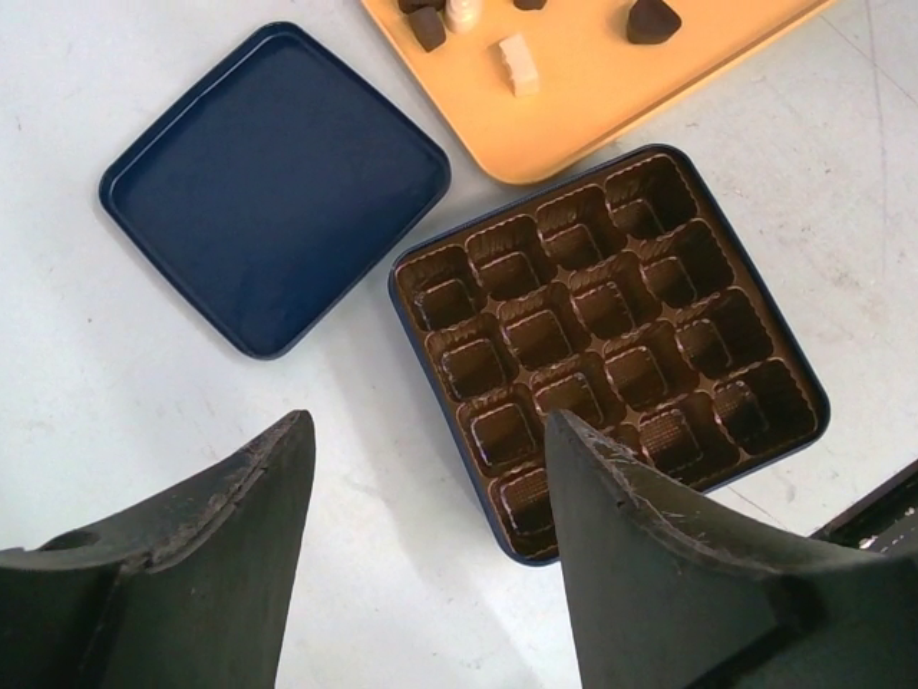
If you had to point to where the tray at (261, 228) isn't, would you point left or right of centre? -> right
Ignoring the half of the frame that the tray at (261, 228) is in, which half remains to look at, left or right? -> right
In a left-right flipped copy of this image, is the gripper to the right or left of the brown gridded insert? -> right
